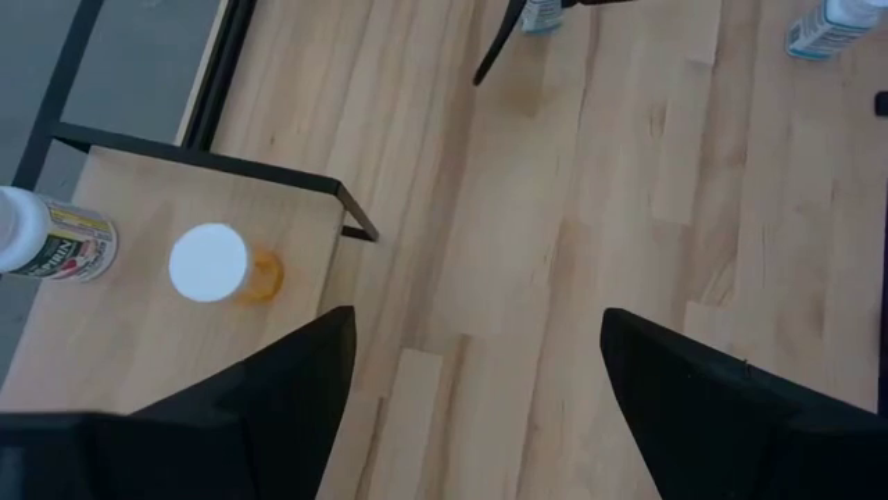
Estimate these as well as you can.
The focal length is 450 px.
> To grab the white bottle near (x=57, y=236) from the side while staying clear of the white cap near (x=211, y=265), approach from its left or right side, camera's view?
Left
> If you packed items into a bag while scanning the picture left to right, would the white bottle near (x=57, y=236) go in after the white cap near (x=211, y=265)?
No
